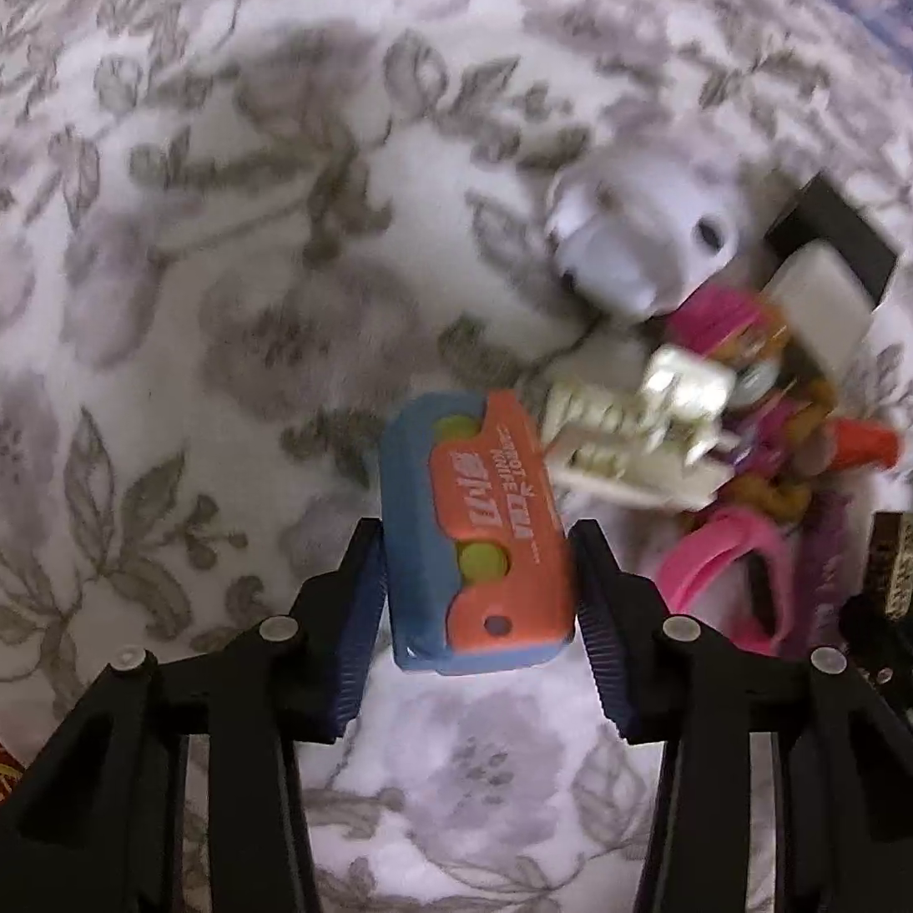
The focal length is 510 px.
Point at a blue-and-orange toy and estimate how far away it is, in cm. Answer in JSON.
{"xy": [482, 594], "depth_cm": 9.7}
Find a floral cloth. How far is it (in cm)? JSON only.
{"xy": [209, 188], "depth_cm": 15.6}
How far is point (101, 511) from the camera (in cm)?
13.5
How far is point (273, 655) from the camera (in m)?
0.069
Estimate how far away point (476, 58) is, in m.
0.178
